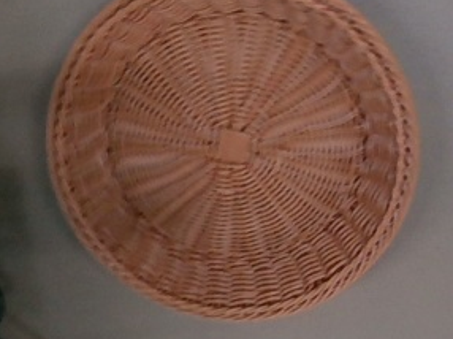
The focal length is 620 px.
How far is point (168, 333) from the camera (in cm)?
61.2
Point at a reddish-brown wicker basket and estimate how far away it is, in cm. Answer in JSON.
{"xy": [232, 121], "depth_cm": 51.1}
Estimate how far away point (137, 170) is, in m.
0.54
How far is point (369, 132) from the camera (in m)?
0.51
